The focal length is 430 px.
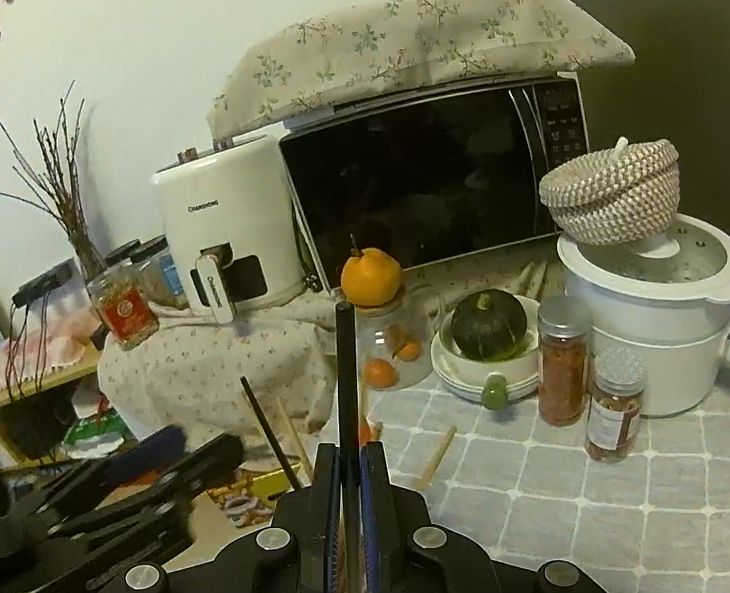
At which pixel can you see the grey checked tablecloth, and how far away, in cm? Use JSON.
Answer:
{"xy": [625, 524], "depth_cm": 31.2}

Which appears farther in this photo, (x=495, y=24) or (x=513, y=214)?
(x=513, y=214)

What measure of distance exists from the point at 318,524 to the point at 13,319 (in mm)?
1249

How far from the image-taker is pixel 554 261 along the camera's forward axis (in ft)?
2.224

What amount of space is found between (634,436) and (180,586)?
0.492m

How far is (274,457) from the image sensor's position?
775 millimetres

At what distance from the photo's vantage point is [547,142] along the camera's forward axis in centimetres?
55.5

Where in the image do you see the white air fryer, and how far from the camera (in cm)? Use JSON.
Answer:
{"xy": [226, 221], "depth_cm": 65.5}

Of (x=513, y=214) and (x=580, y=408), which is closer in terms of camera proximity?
(x=580, y=408)

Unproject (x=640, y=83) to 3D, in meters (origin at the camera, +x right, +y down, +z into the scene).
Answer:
(0.497, -0.403, 0.582)

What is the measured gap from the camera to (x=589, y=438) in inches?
15.39

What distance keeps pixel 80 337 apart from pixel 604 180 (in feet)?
3.386

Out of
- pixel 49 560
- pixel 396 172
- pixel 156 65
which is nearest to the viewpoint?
pixel 49 560

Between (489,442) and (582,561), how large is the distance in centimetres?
18.8

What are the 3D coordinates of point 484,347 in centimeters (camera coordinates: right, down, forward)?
(14.6, 6.0, 50.4)

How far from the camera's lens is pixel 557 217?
0.446 m

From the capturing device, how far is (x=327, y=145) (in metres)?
0.555

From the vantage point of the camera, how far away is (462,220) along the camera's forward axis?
0.611 meters

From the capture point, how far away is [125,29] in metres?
0.702
